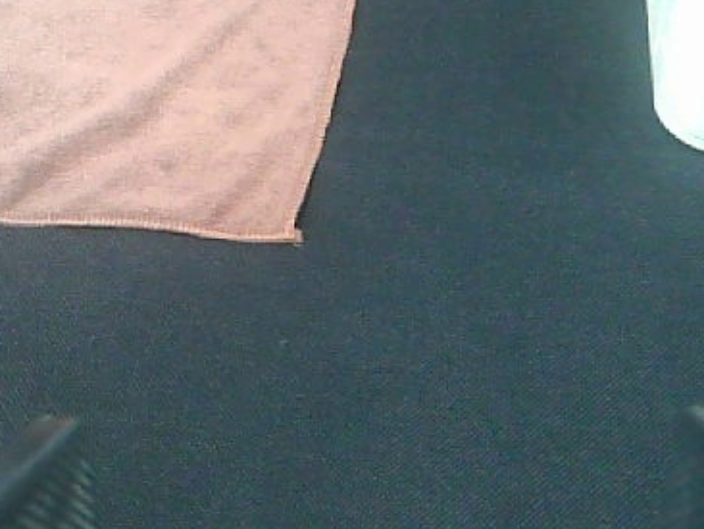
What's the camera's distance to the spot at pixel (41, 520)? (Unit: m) 0.103 meters
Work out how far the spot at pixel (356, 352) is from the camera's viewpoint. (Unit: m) 0.417 meters
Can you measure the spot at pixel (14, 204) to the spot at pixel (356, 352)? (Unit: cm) 18.4 centimeters
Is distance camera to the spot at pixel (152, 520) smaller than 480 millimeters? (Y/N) Y
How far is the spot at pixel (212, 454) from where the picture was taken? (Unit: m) 0.390 meters
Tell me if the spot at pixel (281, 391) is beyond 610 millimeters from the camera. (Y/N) N
